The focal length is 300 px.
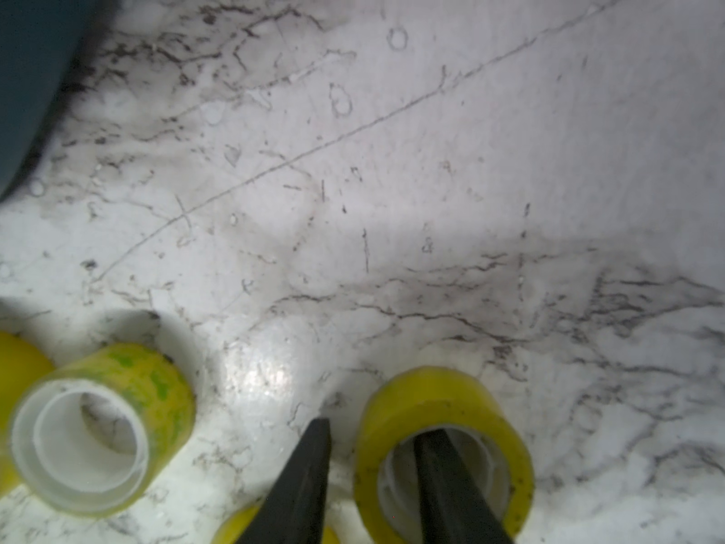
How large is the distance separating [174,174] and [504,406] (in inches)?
4.71

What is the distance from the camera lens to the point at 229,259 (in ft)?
0.304

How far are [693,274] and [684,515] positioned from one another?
76 mm

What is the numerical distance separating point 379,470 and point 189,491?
0.068 meters

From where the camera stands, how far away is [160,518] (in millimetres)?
106

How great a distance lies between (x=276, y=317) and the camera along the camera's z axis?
0.311 feet

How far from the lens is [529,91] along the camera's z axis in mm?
82

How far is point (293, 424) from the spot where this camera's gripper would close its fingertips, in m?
0.027

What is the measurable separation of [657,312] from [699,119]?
0.053 m

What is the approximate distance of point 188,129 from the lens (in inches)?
3.46

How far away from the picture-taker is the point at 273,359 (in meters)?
0.097

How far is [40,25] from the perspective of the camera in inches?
2.88

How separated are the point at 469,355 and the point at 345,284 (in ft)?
0.142

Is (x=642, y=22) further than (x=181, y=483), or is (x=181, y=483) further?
(x=181, y=483)

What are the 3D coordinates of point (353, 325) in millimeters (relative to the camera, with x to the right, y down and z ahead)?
(-3, 15, 94)

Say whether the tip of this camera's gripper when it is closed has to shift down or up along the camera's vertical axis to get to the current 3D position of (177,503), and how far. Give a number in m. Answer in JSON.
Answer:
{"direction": "down", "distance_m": 0.023}

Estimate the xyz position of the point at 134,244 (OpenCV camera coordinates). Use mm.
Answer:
(-68, -8, 93)

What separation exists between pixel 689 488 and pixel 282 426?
0.442 ft

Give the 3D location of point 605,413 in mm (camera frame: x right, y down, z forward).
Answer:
(78, 42, 95)

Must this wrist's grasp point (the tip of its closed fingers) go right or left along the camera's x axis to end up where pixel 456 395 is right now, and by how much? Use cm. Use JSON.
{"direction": "right", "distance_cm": 2.0}

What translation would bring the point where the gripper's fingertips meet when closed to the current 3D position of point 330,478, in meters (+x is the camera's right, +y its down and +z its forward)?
(-0.015, 0.014, 0.006)

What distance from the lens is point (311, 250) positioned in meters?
0.091

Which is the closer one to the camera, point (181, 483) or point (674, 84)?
point (674, 84)

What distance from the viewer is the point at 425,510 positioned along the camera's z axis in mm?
80
